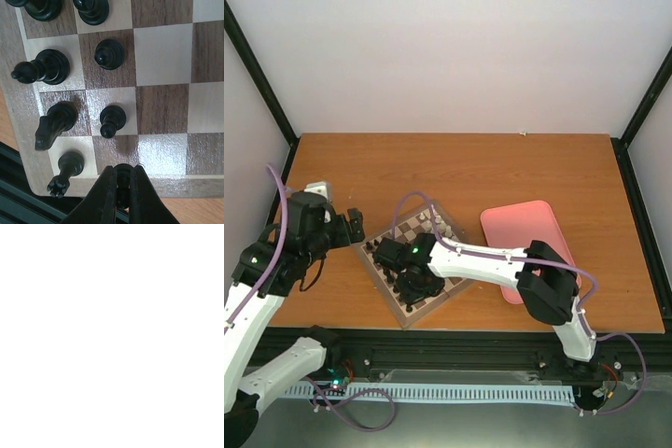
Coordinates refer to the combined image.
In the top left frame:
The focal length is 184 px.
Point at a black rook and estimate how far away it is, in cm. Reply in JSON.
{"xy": [67, 167], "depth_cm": 11.5}
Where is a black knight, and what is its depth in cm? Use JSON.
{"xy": [55, 122], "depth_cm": 9.8}
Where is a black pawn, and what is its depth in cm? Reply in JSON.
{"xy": [122, 172], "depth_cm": 10.0}
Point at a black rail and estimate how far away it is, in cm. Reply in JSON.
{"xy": [1, 173], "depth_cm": 17.9}
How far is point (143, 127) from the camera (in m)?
0.113
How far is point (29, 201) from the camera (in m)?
0.179
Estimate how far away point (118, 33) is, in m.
0.096
